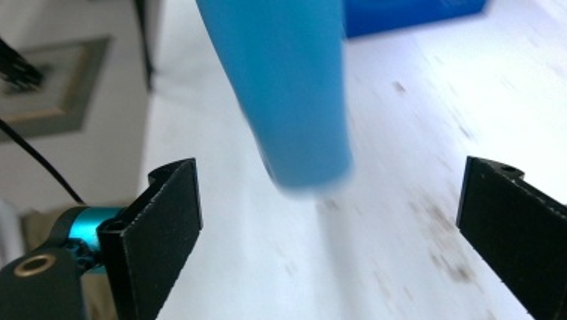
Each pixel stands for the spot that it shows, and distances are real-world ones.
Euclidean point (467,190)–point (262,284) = 17.4 centimetres.
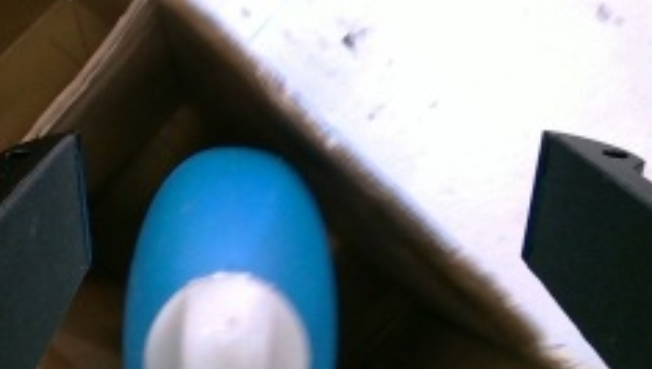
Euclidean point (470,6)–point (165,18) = 21.6 centimetres.
